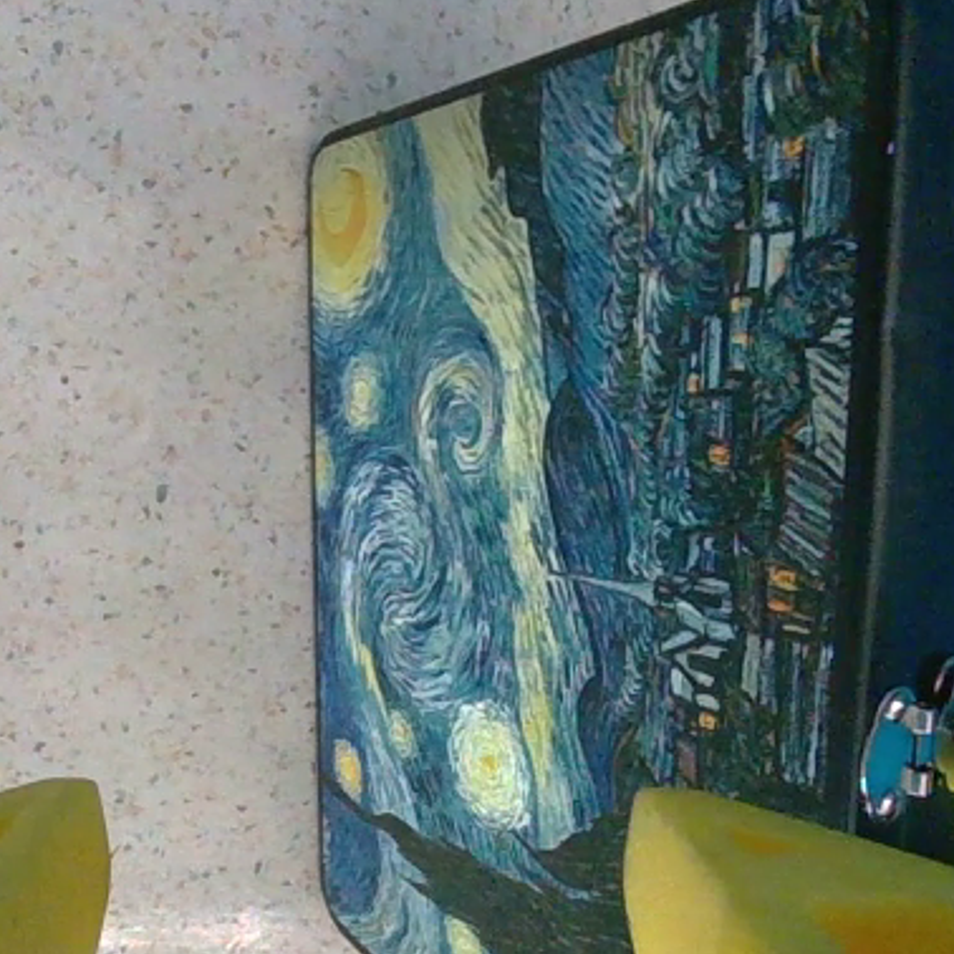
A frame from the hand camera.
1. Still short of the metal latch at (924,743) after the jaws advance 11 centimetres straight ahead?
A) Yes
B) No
B
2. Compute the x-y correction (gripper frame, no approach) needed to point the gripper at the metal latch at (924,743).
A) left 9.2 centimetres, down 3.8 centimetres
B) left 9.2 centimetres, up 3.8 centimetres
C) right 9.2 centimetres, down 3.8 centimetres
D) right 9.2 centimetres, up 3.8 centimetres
C
